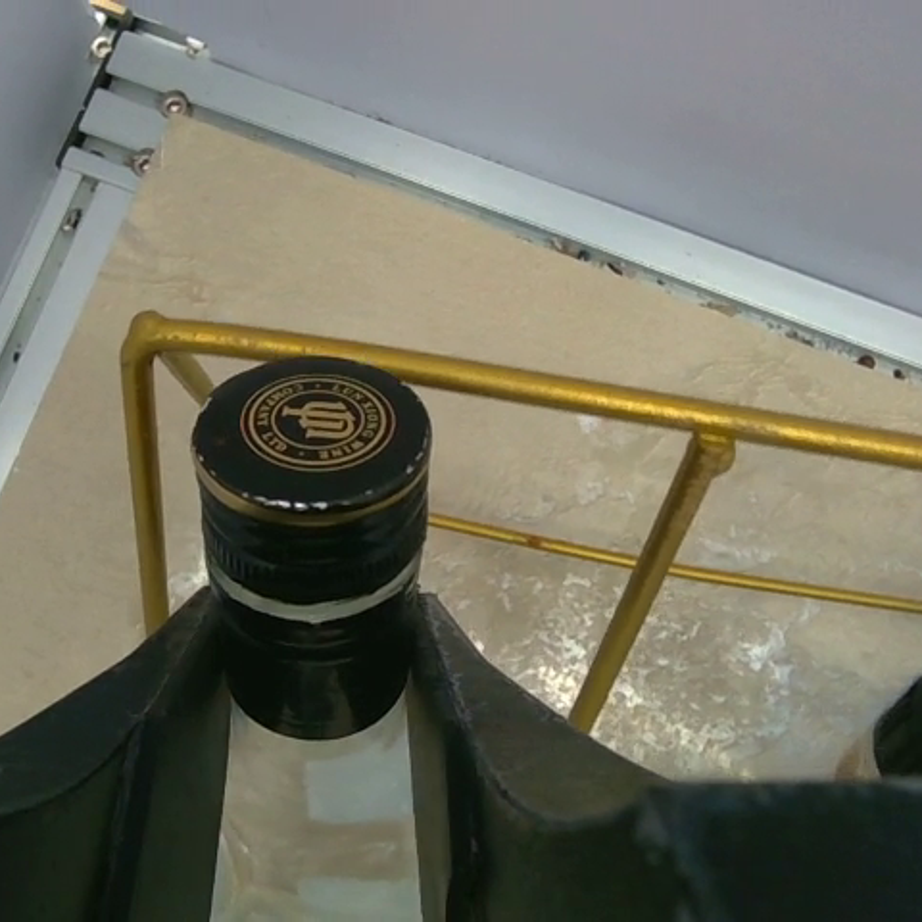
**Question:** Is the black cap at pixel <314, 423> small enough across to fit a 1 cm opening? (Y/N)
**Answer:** N

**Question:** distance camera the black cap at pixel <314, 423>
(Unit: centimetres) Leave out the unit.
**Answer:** 10.3

